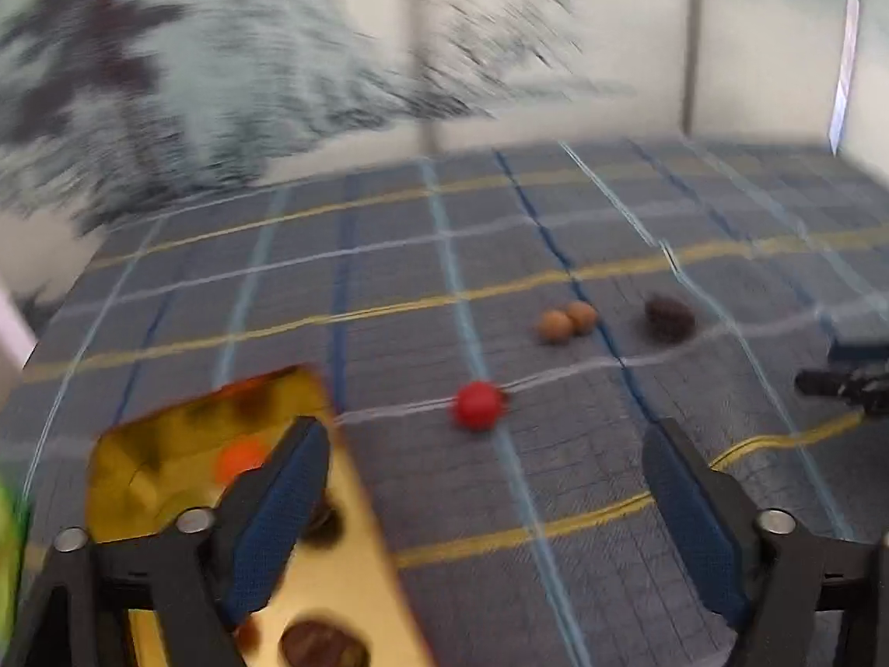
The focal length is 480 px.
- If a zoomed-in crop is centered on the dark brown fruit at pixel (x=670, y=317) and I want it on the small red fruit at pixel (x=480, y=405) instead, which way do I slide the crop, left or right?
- Left.
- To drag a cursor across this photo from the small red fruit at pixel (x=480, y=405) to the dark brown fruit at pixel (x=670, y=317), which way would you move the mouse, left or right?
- Right.
